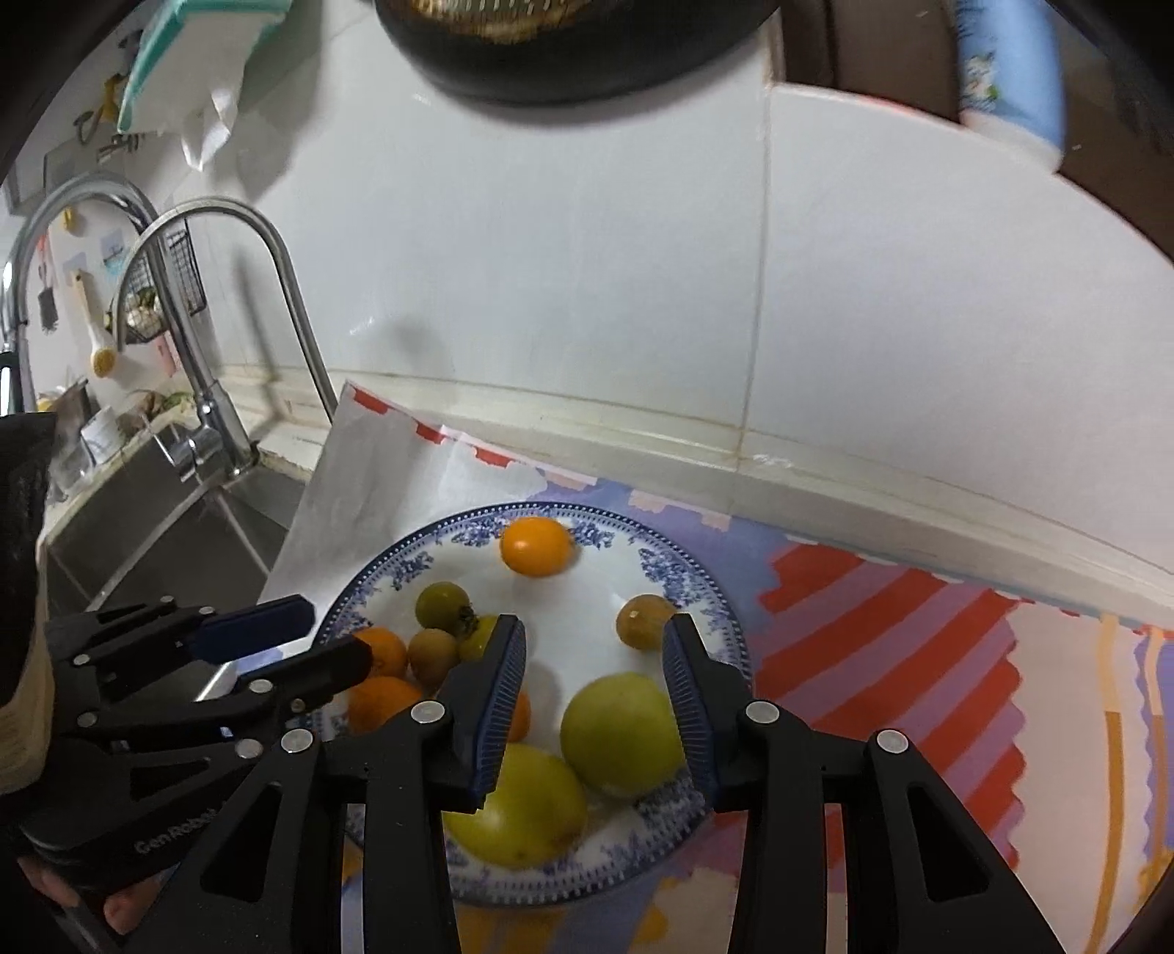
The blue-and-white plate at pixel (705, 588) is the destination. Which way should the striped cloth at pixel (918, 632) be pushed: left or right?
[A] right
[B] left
[B] left
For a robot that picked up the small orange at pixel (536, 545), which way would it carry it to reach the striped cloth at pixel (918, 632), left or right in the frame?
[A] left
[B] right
[B] right
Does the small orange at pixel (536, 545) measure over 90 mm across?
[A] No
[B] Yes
[A] No
